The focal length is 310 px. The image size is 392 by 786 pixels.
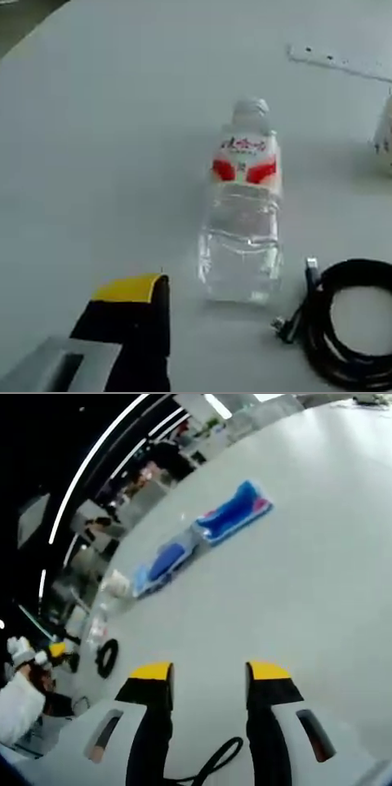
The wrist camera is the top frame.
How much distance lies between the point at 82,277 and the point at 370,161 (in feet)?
0.951

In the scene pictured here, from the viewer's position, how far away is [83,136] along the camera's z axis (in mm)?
295

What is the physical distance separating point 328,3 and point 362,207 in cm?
55.1

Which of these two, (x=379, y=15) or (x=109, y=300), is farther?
(x=379, y=15)

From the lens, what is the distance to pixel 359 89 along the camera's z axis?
1.144 ft

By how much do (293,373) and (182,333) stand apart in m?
0.077

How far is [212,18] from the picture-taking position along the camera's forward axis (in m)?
0.453

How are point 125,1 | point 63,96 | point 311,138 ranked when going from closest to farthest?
point 311,138
point 63,96
point 125,1

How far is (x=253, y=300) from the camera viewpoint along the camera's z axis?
0.196 metres

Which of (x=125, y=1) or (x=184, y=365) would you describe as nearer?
(x=184, y=365)

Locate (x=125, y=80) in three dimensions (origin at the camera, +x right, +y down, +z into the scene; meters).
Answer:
(-0.092, -0.130, 0.347)

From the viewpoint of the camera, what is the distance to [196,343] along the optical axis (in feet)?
0.625

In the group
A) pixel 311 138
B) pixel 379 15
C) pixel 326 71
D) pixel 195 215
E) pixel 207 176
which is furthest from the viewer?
pixel 379 15

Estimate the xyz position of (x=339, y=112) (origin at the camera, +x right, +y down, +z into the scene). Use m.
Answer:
(0.165, -0.097, 0.320)

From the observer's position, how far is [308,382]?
0.169 meters

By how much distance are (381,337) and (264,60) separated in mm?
358

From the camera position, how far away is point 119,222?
24.2 cm

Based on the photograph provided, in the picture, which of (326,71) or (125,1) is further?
(125,1)

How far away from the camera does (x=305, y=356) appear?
0.180 m

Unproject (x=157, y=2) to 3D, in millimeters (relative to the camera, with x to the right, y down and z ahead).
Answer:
(-99, -342, 489)

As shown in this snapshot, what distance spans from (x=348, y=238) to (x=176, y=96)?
0.231m

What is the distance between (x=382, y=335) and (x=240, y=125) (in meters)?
0.204

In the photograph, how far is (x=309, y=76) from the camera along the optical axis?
360mm
